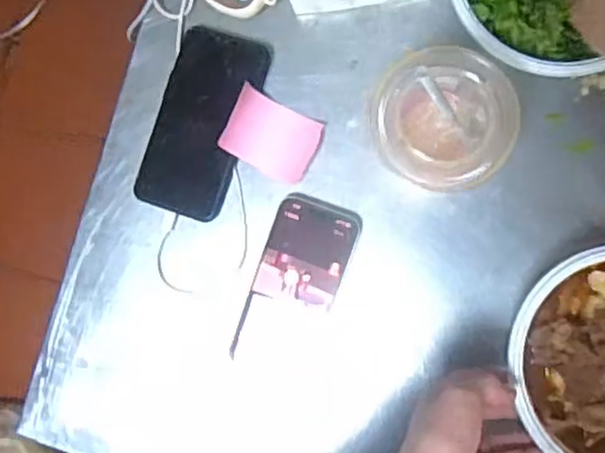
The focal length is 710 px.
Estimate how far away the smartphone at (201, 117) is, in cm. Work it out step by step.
Edges: (232, 33), (170, 212)
Physical size across the line of sight ≈ 16.2 cm
Apparent size = sqrt((232 - 170)^2 + (212 - 33)^2) = 189 px
Depth = focal length * physical size / apparent size = 710 * 16.2 / 189 = 60.9 cm
